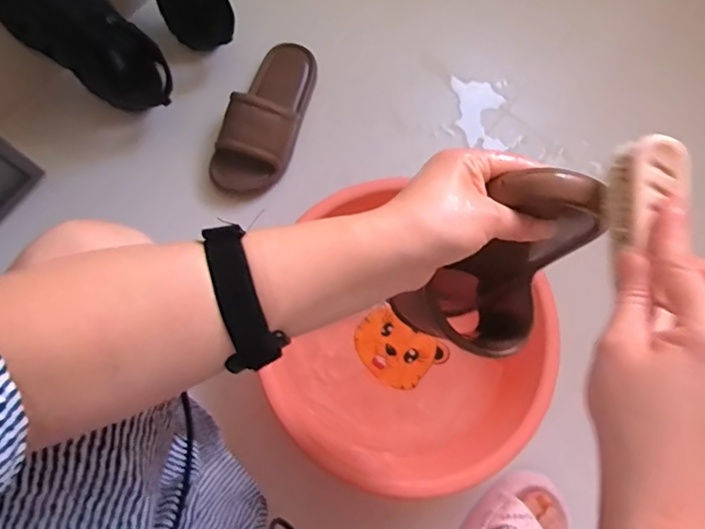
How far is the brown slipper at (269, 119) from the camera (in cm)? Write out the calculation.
Edges: (288, 43), (238, 195)
True size parallel to the image plane ≈ 25.0 cm
Size in pixels = √((288 - 238)² + (195 - 43)²) = 160 px
Focal length ≈ 530 px
Depth = focal length × true size / size in pixels = 530 × 25.0 / 160 = 82.8 cm
